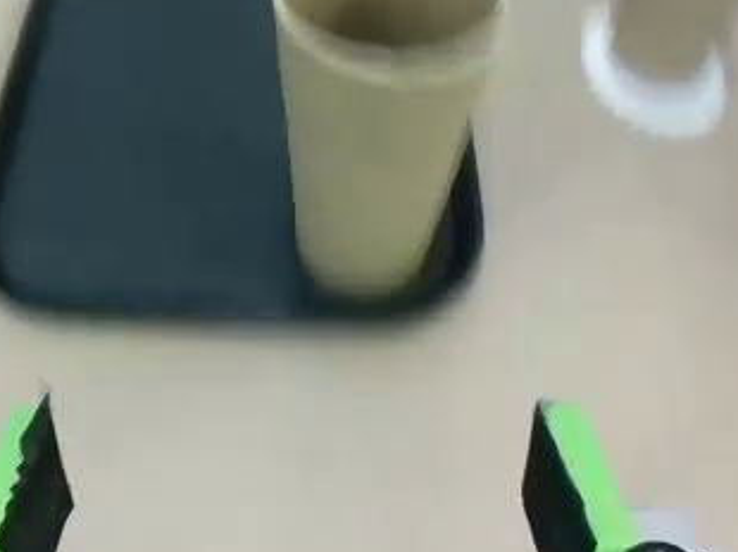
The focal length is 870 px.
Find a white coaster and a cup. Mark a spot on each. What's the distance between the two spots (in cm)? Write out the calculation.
White coaster: pixel (670, 110), depth ≈ 48.3 cm
Cup: pixel (389, 8), depth ≈ 35.2 cm
Difference in the image plane ≈ 19.1 cm
Depth difference = 48.3 - 35.2 = 13.1 cm
Total distance = sqrt(difference in the image plane^2 + depth difference^2) = sqrt(19.1^2 + 13.1^2) = 23.2 cm
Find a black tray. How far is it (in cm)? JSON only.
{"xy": [129, 198], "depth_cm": 44.6}
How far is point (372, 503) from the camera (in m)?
0.353
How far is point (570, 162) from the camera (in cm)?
46.2
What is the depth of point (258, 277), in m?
0.418
